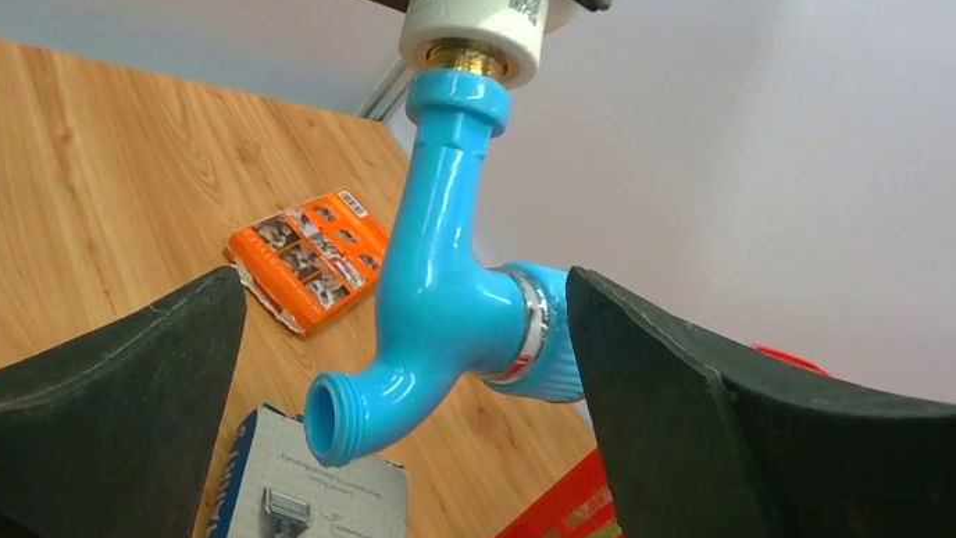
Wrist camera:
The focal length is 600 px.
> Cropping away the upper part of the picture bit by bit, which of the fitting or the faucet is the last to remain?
The faucet.
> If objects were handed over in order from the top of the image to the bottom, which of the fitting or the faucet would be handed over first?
The fitting.
